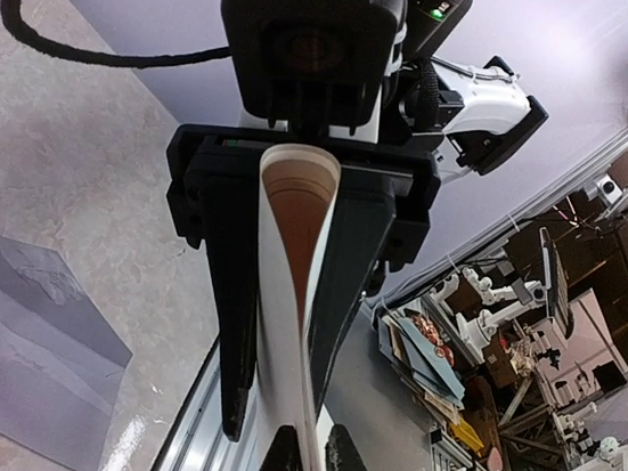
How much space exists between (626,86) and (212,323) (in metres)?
0.86

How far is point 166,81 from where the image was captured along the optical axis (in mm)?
705

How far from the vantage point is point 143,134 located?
1.885 ft

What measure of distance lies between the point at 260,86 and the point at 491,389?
3932 millimetres

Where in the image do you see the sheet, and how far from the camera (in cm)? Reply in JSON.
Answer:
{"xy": [284, 309], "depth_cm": 9.8}

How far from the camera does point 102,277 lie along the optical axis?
1.222 feet

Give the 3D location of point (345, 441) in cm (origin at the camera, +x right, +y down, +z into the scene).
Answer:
(0.7, 4.6, 8.1)

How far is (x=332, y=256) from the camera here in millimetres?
119

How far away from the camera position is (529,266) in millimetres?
790

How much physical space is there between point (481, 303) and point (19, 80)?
1427mm

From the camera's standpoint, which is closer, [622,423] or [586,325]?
[622,423]

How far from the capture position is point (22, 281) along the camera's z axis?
276 millimetres

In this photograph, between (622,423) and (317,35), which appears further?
(622,423)

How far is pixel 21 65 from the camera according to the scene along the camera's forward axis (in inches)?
16.31

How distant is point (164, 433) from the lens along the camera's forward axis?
324mm

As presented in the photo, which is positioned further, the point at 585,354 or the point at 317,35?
the point at 585,354

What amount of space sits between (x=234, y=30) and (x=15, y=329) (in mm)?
318

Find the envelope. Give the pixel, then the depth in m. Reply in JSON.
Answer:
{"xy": [21, 343], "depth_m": 0.258}

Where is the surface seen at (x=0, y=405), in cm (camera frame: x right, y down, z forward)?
(-23.2, 12.5, 21.6)
